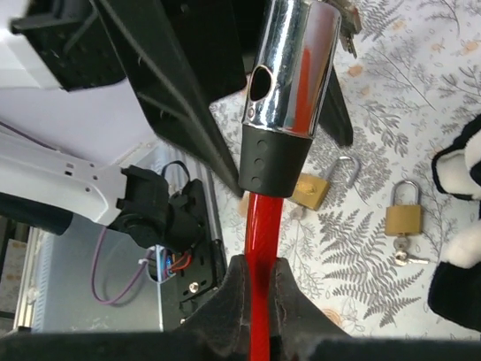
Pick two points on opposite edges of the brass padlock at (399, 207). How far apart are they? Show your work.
True span ≈ 3.3 cm
Opposite edges: (388, 207), (421, 207)
Span in pixels = 421 - 388 = 33 px
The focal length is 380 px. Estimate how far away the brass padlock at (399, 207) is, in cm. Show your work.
Distance = focal length × true span / span in pixels = 380 × 3.3 / 33 = 38.0 cm
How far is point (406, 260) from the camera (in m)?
0.393
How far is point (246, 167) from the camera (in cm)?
12.6
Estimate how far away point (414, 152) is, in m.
0.434
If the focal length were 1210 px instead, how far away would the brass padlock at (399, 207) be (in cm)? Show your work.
Distance = focal length × true span / span in pixels = 1210 × 3.3 / 33 = 121.0 cm
